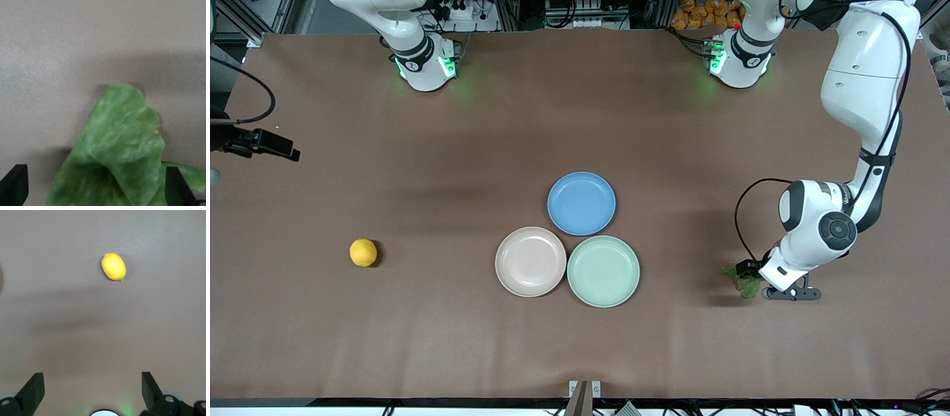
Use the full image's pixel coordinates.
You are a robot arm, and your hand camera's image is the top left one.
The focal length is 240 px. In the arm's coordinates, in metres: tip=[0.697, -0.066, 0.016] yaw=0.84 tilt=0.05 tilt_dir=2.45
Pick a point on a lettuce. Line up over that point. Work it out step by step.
Lettuce: pixel (123, 134)
Going straight down, the gripper lands at: (97, 174)
Error right in the picture ≈ 0.019 m
Error up in the picture ≈ 0.029 m
Picture right, in the arm's axes = (cos(yaw), sin(yaw)) = (cos(0.84), sin(0.84)) = (0.667, 0.745)
Picture up, in the arm's axes = (-sin(yaw), cos(yaw)) = (-0.745, 0.667)
Move = error right × picture right + error up × picture up = 0.019 × (0.667, 0.745) + 0.029 × (-0.745, 0.667) = (-0.009, 0.033) m
New position = tip + move = (0.697, -0.066) + (-0.009, 0.033) = (0.688, -0.033) m
Length of the move = √((-0.009)² + 0.033²) = 0.034 m
Already lined up (within 0.02 m)? 0.034 ≥ 0.02, so no
